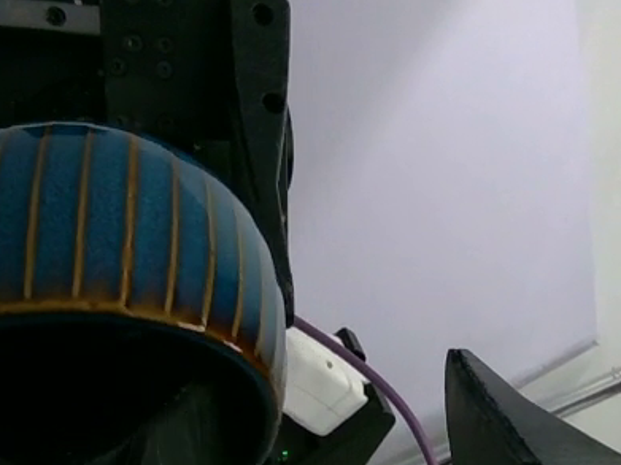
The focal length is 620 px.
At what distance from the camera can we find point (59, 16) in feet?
0.73

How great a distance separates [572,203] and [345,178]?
39.2 centimetres

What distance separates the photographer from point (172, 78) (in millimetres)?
225

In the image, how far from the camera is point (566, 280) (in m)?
1.01

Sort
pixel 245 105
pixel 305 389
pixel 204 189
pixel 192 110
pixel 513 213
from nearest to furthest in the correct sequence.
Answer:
pixel 204 189 → pixel 245 105 → pixel 192 110 → pixel 305 389 → pixel 513 213

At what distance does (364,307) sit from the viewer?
903 millimetres

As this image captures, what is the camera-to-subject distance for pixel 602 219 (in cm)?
102.1

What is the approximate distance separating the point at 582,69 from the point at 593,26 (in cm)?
7.6

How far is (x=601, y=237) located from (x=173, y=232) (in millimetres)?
1061

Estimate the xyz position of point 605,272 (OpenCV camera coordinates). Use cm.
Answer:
(52.6, 7.0, 106.0)

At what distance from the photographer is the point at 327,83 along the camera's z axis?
0.78 m

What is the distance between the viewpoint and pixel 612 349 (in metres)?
1.13

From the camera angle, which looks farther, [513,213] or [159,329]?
[513,213]

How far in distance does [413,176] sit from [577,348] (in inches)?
19.27

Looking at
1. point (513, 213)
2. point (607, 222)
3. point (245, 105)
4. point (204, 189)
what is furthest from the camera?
point (607, 222)

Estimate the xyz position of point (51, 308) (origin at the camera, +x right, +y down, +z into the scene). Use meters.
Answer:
(-0.038, 0.012, 0.095)

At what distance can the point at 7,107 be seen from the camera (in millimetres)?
226

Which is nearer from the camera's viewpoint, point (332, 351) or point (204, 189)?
point (204, 189)

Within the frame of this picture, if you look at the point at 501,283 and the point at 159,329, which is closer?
the point at 159,329

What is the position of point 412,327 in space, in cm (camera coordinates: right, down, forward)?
(15.7, 14.7, 94.2)

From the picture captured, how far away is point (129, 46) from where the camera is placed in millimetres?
219

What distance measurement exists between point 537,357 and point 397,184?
17.51 inches

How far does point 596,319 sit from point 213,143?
3.331 ft
